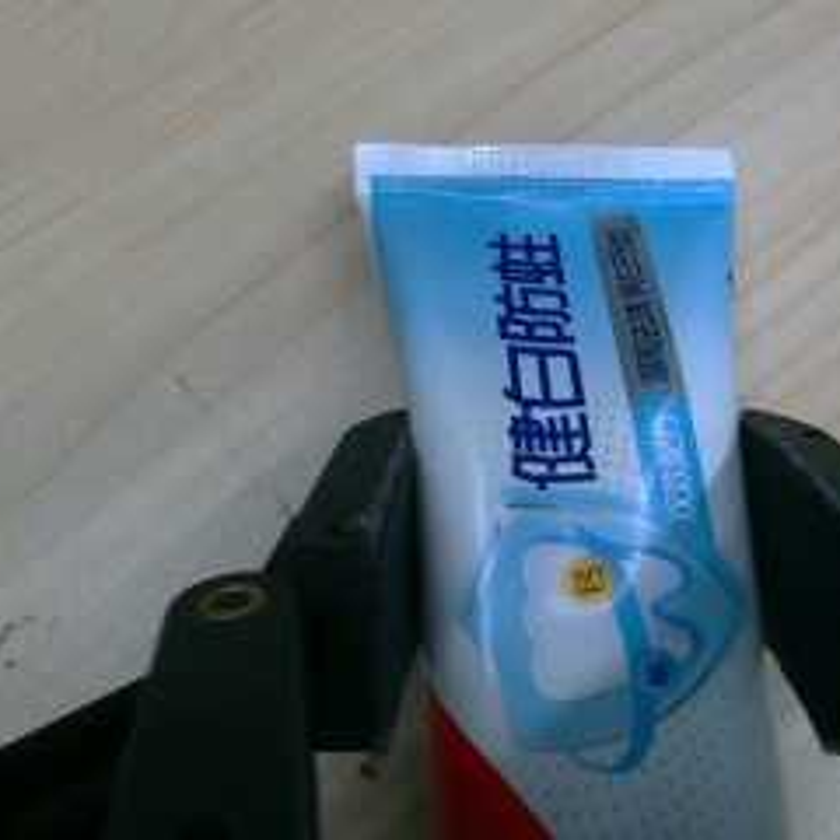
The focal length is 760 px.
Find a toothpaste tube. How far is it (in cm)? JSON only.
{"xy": [554, 246], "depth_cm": 9.1}
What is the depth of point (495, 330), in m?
0.087
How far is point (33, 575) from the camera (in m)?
0.110
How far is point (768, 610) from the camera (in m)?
0.085
